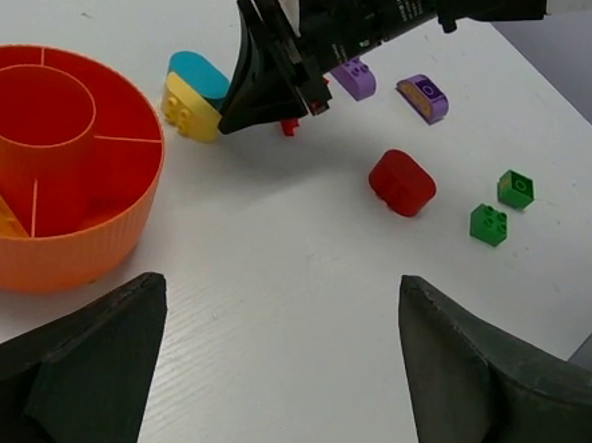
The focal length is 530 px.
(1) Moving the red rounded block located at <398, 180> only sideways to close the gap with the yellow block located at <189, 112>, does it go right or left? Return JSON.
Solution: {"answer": "left"}
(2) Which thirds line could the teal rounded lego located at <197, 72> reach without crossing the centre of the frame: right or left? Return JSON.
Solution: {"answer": "left"}
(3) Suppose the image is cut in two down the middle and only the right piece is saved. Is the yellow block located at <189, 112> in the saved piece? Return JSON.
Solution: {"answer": "no"}
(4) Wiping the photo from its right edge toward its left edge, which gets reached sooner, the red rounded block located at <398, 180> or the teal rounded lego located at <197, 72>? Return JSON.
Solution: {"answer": "the red rounded block"}
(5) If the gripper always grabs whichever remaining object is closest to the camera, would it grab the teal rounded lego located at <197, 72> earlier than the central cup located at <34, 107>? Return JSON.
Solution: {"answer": "no"}
